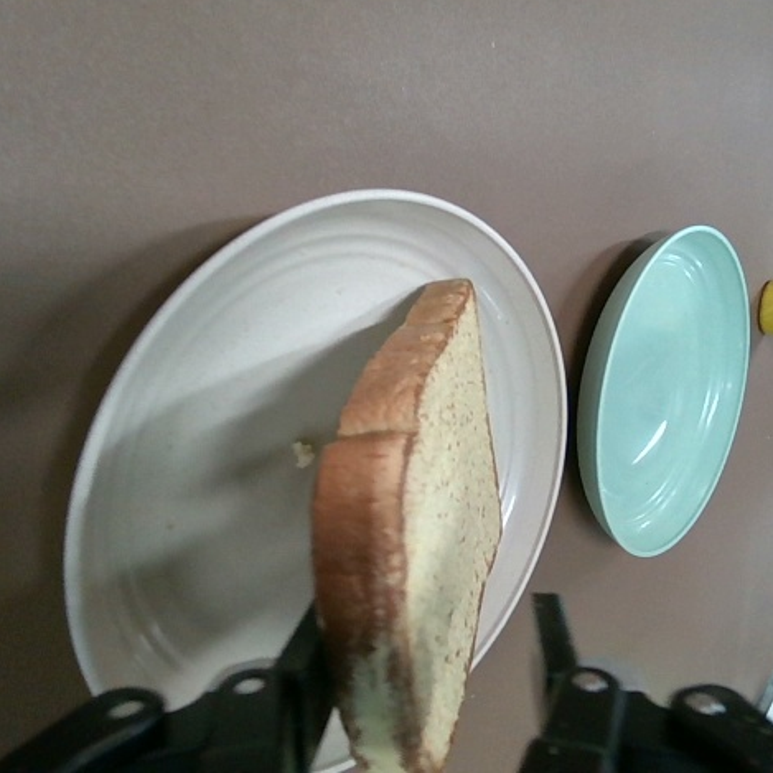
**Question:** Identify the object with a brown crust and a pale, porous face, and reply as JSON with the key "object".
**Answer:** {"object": "slice of bread"}

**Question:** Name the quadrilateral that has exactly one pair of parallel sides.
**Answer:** A trapezoid (trapezium)

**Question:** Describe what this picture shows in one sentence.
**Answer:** A thick slice of bread stands tilted over a large white plate near a black gripper, with a shallow mint-green dish beside it on a brownish-grey surface.

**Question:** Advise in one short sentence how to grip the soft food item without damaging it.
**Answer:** Hold it gently by its crust with light pressure so it doesn't squash or tear.

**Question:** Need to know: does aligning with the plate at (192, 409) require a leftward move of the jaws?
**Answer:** yes

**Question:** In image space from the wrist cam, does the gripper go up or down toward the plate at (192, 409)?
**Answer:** To line up on the plate at (192, 409), the camera view shows the gripper should go up.

